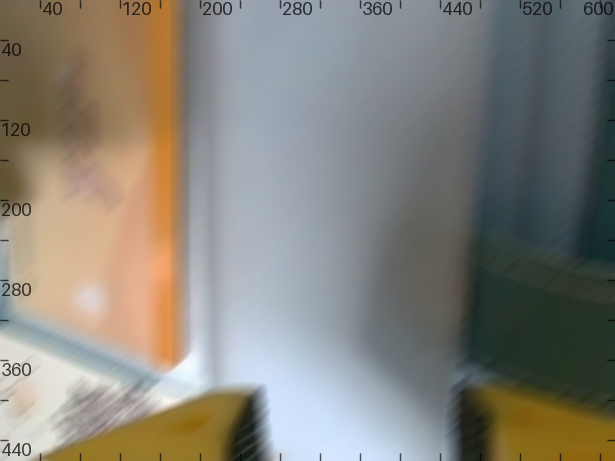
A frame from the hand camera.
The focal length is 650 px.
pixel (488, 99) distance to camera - 85 millimeters
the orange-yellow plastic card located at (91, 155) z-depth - 141 millimeters
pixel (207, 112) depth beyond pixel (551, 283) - 33 millimeters
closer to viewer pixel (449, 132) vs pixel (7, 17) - pixel (449, 132)
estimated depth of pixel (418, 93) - 86 millimeters
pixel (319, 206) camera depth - 103 millimeters
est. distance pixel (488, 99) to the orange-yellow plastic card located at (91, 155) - 91 millimeters
